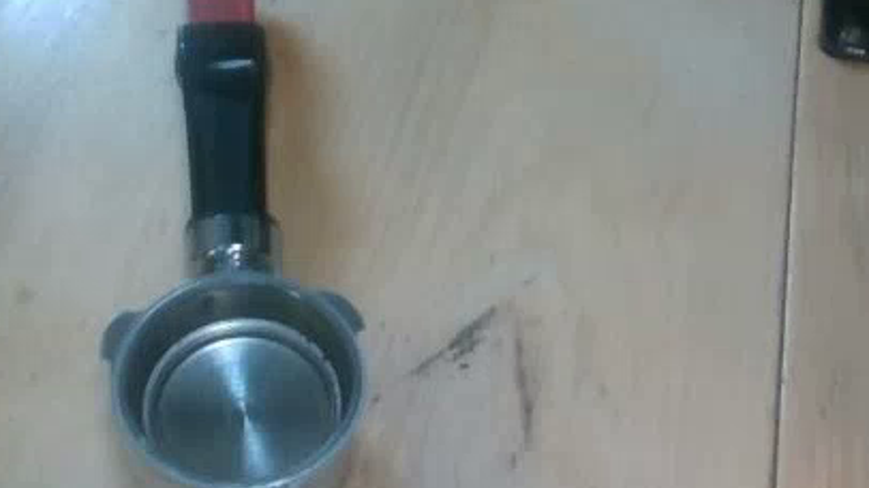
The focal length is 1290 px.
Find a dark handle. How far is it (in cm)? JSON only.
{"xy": [219, 58], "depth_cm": 38.2}
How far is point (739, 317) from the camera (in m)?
0.39
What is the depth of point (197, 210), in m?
0.36
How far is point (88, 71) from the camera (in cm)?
41.0
